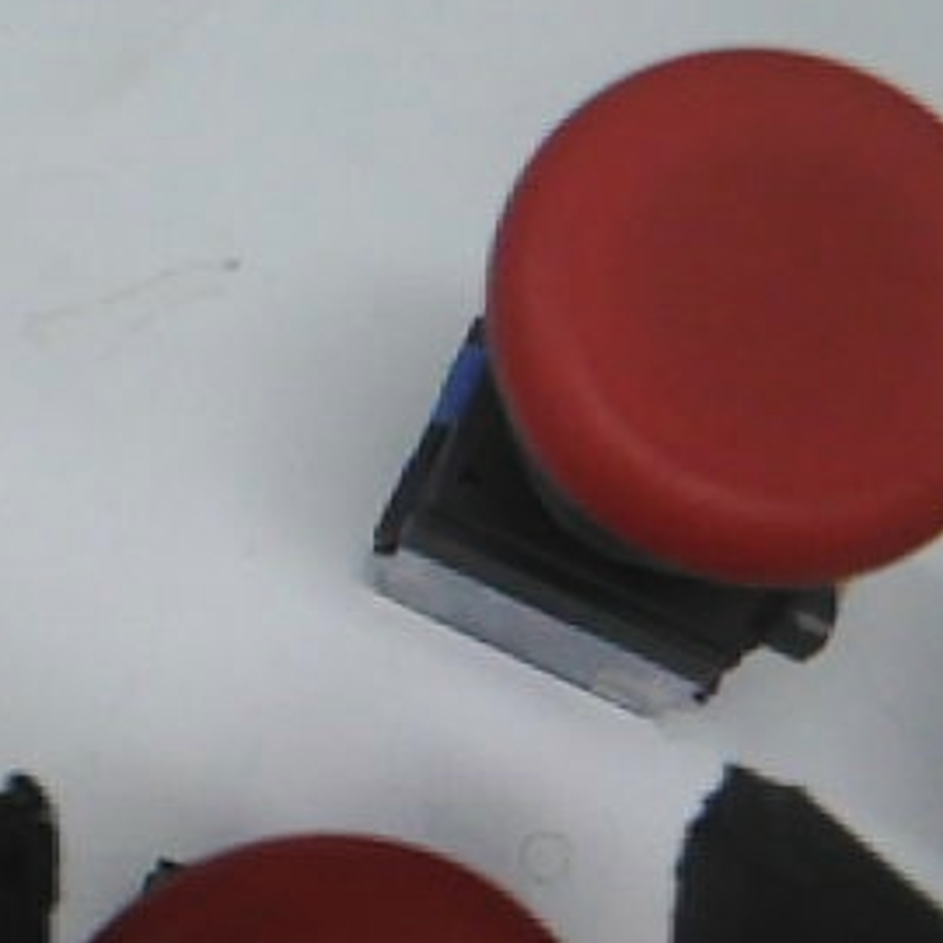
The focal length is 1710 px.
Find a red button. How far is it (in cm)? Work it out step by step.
Pixel: (766, 319)
Endpoints: (764, 50), (764, 581)
Size in pixels = 581 − 50 = 531 px
Real size ≈ 3.8 cm
Distance = focal length × real size ÷ size in pixels = 1710 × 3.8 ÷ 531 = 12.2 cm
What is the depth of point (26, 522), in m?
0.18
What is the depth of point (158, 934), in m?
0.10
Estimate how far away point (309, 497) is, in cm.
18.9
